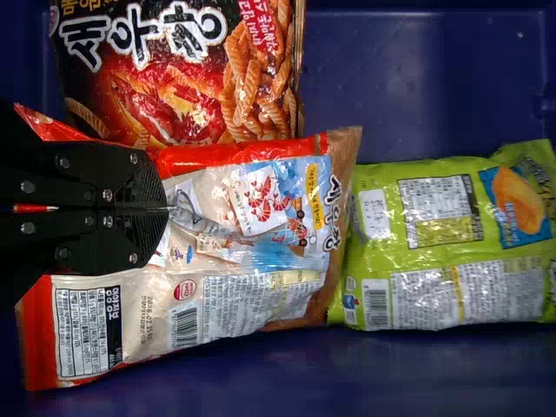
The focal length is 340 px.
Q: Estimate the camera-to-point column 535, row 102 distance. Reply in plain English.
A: Roughly 27.6 centimetres.
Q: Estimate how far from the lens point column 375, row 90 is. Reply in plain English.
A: Close to 27.2 centimetres.
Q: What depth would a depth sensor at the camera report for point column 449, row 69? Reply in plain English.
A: Roughly 27.5 centimetres.
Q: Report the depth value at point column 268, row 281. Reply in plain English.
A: I'd say 18.6 centimetres.
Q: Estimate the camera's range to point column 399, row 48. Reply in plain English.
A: About 27.4 centimetres.
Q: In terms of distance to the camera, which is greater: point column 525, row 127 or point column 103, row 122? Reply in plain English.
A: It would be point column 525, row 127.
